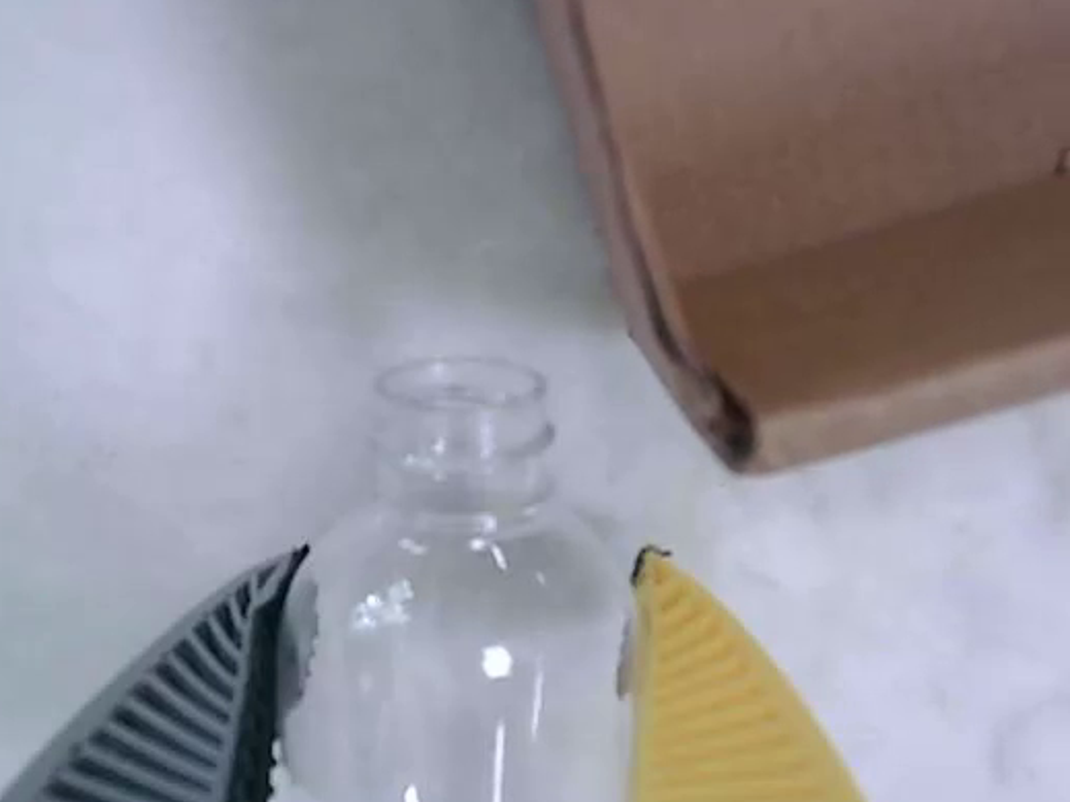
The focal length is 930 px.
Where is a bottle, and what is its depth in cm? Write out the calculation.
Location: (458, 724)
Endpoints: (281, 645), (629, 645)
Span in pixels = 629 - 281 = 348 px
True span ~ 4.8 cm
Depth = focal length * true span / span in pixels = 930 * 4.8 / 348 = 12.8 cm
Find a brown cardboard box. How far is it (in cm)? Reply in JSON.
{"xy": [823, 128], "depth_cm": 10.8}
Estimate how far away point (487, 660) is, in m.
0.121
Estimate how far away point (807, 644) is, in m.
0.129
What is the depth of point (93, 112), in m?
0.119
